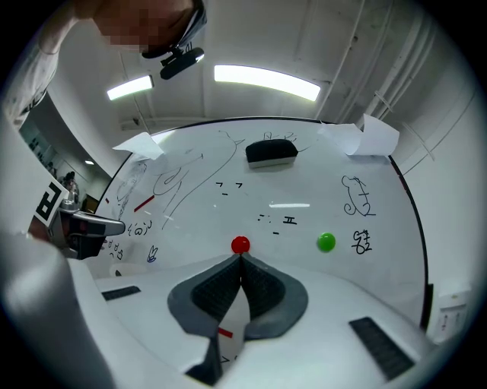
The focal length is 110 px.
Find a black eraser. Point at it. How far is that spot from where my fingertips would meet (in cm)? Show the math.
Where the fingertips would meet: at (236, 248), depth ≈ 10.7 cm
Black eraser: at (271, 152), depth ≈ 24.1 cm
Forward = object depth - fingertip depth = 24.1 - 10.7 = 13.4 cm
Right of the fingertips ≈ 6.8 cm
Down from the fingertips ≈ -14.7 cm
Distance = √(forward² + right² + down²) = √(13.4² + 6.8² + (-14.7)²) = 21.0 cm
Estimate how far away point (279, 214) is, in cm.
19.7
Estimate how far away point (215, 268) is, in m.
0.083
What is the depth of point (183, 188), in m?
0.263
